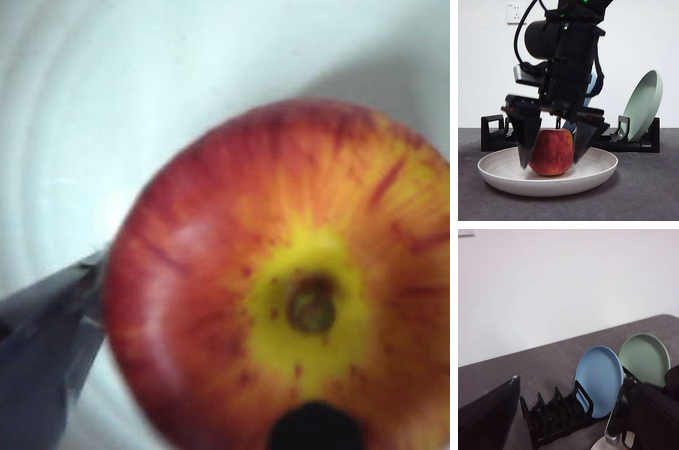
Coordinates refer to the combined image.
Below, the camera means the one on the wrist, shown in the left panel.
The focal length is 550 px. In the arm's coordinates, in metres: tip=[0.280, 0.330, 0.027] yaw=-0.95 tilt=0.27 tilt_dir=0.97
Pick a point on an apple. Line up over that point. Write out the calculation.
Apple: at (308, 274)
Going straight down, the gripper lands at: (306, 262)
Offset right in the image ≈ 0.005 m
Offset up in the image ≈ 0.015 m (measured in the arm's xy plane; from this camera angle, the point appears below the landing spot)
Image right, in the arm's axes = (cos(yaw), sin(yaw)) = (cos(-0.95), sin(-0.95)) = (0.582, -0.813)
Image up, in the arm's axes = (-sin(yaw), cos(yaw)) = (0.813, 0.582)
Move = offset right × image right + offset up × image up = 0.005 × (0.582, -0.813) + 0.015 × (0.813, 0.582) = (0.015, 0.005) m
Target = tip + move = (0.280, 0.330) + (0.015, 0.005) = (0.295, 0.335) m
Distance to move = √(0.015² + 0.005²) = 0.016 m
Lined up to begin with (within 0.02 m)? 0.016 < 0.02, so yes
